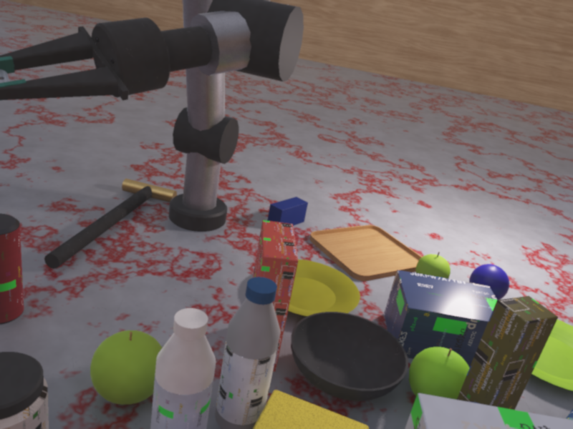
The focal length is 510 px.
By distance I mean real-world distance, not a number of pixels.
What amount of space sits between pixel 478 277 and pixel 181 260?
510mm

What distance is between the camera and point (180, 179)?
3.882 feet

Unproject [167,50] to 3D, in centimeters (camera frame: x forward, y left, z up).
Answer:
(50.6, 11.7, 16.3)

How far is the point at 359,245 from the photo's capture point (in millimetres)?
1018

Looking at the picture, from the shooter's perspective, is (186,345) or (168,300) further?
(168,300)

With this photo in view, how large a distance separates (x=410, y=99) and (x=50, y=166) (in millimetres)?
2112

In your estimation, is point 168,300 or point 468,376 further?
point 168,300

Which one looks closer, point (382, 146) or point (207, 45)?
point (207, 45)

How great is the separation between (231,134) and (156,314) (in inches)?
14.45

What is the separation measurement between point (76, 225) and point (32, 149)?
0.401 m

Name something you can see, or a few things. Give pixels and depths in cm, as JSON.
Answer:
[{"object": "bowl", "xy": [348, 355], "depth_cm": 69.7}, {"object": "bottle", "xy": [248, 357], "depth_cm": 50.8}, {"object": "tray", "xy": [365, 252], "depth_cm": 99.7}, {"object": "ball", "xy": [491, 279], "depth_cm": 87.0}]

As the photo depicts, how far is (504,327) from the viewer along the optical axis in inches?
19.98

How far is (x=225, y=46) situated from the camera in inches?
21.47

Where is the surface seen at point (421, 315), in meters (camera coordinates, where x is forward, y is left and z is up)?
(0.692, -0.183, -0.137)

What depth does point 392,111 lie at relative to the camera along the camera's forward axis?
237.9 centimetres

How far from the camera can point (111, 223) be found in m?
0.901

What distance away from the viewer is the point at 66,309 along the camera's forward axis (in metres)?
0.691

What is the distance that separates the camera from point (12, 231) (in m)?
0.603
